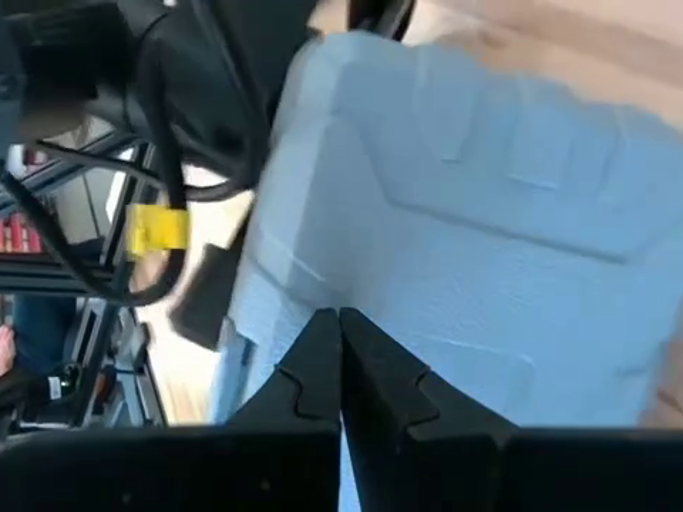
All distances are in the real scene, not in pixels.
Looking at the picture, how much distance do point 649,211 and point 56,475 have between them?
0.469 ft

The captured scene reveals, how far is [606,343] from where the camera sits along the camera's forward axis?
135 mm

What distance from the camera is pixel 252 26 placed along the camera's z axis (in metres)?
0.12

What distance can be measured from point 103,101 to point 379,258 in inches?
4.61

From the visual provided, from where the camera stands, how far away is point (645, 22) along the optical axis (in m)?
0.16

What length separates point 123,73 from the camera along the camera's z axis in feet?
0.51

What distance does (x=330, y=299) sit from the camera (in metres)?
0.11

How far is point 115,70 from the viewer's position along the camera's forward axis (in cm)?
15.5

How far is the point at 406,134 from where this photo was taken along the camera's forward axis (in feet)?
0.35

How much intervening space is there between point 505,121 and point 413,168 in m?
0.03

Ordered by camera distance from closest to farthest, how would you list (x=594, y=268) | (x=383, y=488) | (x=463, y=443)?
(x=463, y=443)
(x=383, y=488)
(x=594, y=268)

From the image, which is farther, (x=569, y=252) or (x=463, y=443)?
(x=569, y=252)

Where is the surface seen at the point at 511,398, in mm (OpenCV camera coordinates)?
(46, 39, 129)

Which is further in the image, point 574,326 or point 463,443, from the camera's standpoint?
point 574,326

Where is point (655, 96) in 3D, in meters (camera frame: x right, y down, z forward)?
(0.102, -0.052, 0.158)

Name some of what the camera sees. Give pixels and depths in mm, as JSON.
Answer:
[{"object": "ribbed lid", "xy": [491, 243], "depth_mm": 122}]

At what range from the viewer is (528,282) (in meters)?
0.13
